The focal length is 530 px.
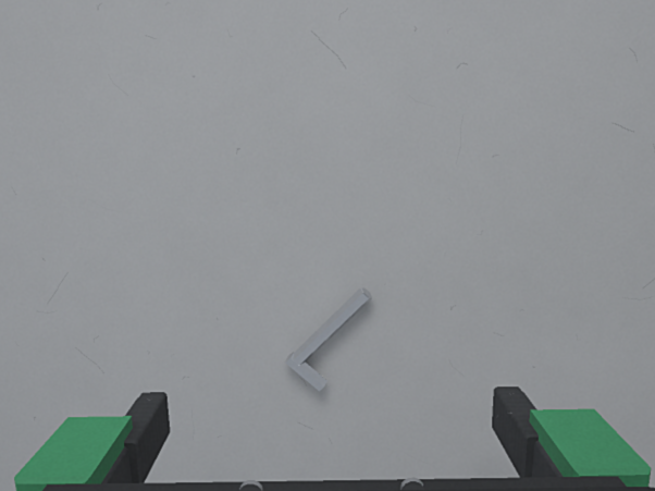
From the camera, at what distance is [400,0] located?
16.7 centimetres

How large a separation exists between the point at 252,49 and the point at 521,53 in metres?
0.088

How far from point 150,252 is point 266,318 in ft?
0.174

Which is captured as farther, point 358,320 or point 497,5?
point 358,320

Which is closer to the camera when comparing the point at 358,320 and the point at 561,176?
the point at 561,176

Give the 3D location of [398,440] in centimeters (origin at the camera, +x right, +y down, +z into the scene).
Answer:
(3.0, 8.2, 22.1)

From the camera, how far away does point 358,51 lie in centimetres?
17.4

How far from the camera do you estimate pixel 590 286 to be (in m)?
0.189

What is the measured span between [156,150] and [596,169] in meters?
0.155

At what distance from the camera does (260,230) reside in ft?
0.653

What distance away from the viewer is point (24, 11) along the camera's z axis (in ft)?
0.605

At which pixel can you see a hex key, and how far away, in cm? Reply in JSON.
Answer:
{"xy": [324, 336], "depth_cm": 20.4}

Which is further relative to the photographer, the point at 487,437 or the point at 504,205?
the point at 487,437

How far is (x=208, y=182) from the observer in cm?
19.6

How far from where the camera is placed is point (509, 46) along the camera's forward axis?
0.167m

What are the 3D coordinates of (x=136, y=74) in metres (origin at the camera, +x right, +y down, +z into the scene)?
(-0.068, -0.061, 0.186)

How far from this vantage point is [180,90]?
0.610 feet
